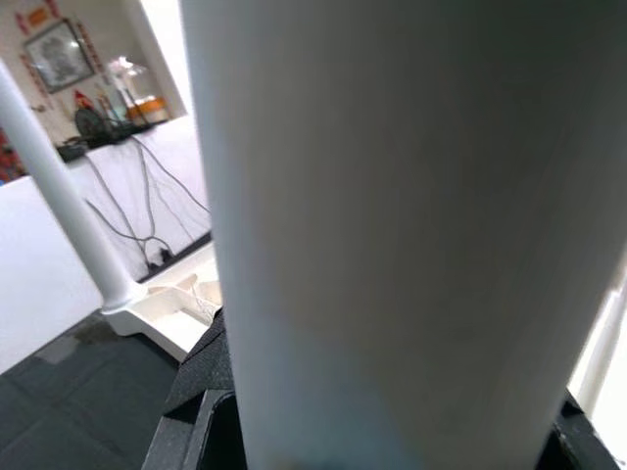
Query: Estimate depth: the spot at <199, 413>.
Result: The camera is 63 mm from the spot at <199, 413>.
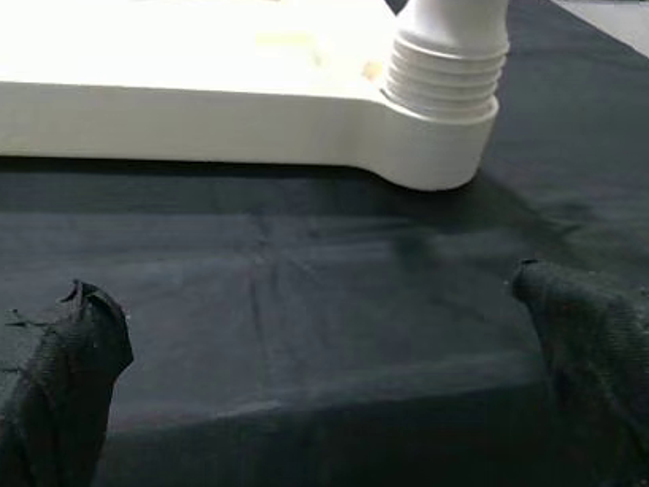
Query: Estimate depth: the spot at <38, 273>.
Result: The camera is 219 mm from the spot at <38, 273>.
